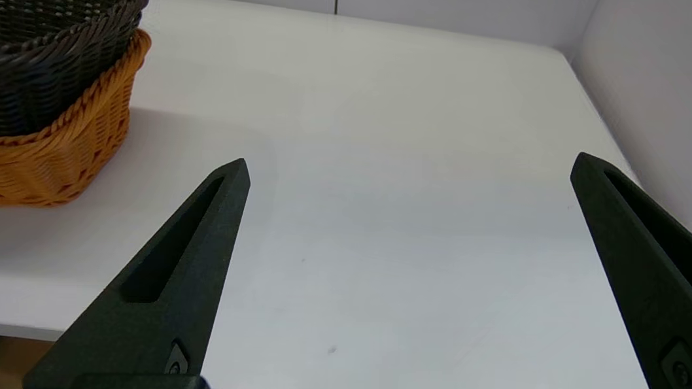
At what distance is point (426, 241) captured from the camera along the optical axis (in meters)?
0.41

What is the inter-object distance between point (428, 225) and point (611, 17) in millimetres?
566

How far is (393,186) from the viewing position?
460 millimetres

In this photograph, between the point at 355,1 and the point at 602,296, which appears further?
the point at 355,1

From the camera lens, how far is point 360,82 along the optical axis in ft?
2.05

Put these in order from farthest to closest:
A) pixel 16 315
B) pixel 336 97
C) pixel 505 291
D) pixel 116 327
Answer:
1. pixel 336 97
2. pixel 505 291
3. pixel 16 315
4. pixel 116 327

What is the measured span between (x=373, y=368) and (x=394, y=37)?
24.90 inches

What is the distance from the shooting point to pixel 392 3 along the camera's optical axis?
30.30 inches

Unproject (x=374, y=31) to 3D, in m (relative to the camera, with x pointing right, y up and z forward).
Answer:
(0.053, 0.302, 0.782)

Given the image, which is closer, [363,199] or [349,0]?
[363,199]

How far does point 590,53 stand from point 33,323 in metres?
0.88

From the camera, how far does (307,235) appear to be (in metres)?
0.39

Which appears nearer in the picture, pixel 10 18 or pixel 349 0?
pixel 10 18

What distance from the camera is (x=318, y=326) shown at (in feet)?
1.05

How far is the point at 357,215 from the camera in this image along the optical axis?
16.49 inches

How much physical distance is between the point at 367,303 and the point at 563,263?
209 mm

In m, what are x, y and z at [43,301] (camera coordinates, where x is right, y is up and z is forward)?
(-0.230, -0.081, 0.299)

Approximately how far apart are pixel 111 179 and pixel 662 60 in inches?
28.04

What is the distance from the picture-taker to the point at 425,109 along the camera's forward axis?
0.59 meters

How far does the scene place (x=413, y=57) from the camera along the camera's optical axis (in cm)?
71.9

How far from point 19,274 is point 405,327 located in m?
0.31

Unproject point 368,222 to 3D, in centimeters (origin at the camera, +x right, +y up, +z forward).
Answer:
(2.2, -2.7, 41.4)

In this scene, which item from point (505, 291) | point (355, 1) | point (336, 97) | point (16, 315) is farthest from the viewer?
point (355, 1)
